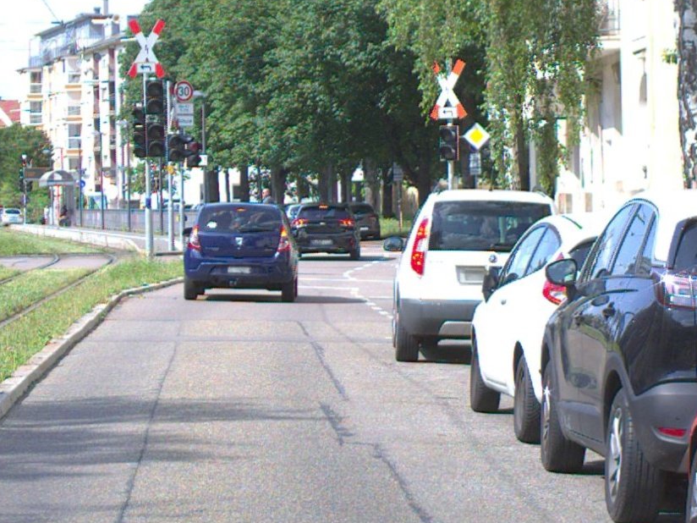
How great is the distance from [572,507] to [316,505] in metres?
1.30

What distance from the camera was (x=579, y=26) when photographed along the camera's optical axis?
134 feet

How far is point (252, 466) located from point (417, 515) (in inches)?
94.5

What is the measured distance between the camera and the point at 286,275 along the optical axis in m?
43.2

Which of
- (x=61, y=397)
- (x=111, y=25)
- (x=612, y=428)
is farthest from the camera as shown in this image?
(x=111, y=25)

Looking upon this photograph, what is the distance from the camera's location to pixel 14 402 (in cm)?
2017

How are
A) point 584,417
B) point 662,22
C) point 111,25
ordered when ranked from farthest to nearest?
point 111,25 → point 662,22 → point 584,417

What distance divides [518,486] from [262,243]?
2771 cm

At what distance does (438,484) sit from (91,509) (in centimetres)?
233

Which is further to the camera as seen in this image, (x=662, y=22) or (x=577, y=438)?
(x=662, y=22)

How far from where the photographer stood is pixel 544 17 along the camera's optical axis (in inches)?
1537

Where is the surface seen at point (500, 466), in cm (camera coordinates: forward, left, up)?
(1676, -87, -117)

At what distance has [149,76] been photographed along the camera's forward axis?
6083 cm

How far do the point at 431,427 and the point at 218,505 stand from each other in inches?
215

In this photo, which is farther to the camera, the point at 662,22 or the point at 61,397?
the point at 662,22

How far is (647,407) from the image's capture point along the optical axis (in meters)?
13.4

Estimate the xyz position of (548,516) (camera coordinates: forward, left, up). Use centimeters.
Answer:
(1414, -97, -123)

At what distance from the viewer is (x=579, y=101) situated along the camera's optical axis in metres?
40.7

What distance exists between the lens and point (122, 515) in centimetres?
1371

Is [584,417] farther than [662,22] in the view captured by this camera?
No

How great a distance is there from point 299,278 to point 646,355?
30174mm

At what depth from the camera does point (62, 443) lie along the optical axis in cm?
1815

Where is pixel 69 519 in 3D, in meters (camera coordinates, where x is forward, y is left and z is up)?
(13.56, 1.30, -1.20)
